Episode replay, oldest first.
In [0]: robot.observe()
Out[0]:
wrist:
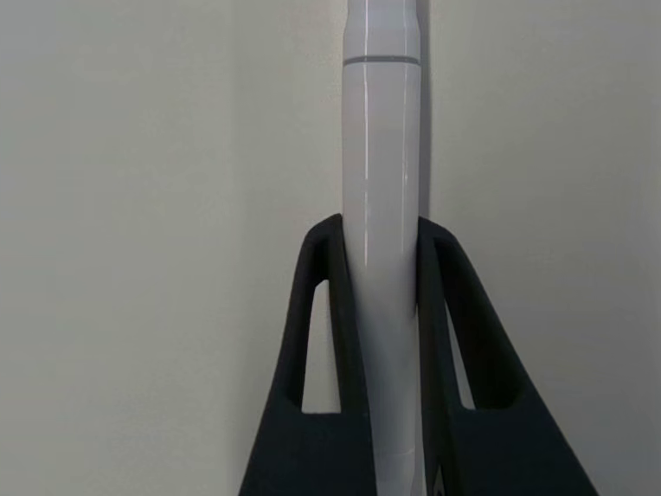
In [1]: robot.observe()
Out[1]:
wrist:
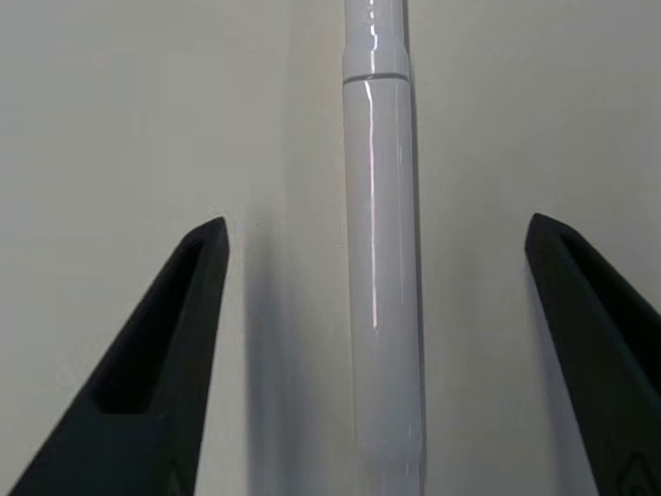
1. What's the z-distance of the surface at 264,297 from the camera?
around 0.152 m
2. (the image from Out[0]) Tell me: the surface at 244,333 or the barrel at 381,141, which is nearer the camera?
the barrel at 381,141
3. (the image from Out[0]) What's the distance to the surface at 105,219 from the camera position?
around 0.154 m
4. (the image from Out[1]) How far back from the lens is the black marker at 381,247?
around 0.136 m
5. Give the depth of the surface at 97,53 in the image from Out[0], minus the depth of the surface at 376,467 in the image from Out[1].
0.021 m
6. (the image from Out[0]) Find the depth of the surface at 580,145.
around 0.130 m
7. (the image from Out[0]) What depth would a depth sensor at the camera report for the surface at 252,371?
around 0.144 m
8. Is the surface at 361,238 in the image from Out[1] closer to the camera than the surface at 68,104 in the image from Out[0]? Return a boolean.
true
